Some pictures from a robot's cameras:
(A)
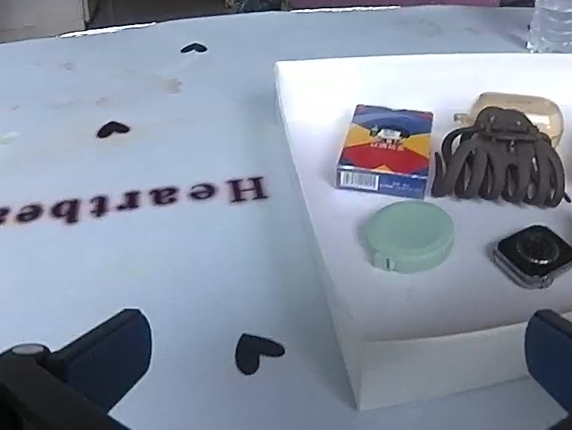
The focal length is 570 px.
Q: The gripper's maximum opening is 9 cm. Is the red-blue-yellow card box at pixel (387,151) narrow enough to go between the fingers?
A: Yes
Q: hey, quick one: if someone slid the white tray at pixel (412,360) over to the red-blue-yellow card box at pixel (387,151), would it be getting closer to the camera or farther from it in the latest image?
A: Farther
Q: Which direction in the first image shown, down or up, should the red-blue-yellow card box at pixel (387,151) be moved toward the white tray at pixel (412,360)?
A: Down
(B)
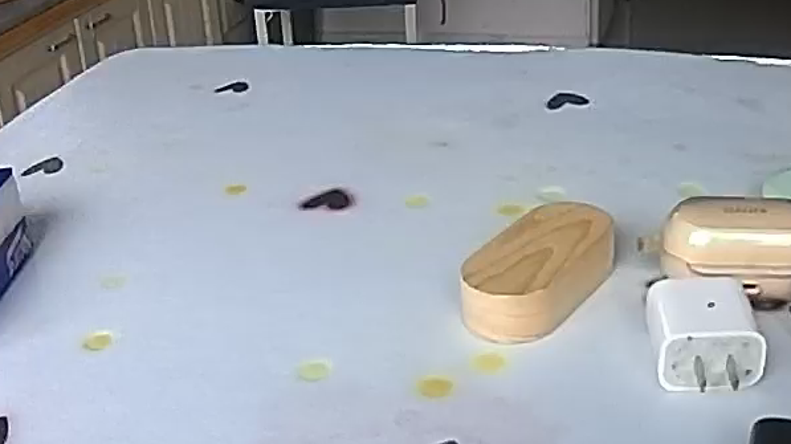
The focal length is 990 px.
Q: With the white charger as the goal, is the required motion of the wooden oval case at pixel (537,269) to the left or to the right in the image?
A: Right
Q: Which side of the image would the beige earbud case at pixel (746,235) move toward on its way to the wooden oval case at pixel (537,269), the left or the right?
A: Left
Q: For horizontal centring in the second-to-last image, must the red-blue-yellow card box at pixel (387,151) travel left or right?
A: Left
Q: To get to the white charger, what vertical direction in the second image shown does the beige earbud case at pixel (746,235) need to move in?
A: Down
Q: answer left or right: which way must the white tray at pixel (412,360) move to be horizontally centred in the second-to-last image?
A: Left
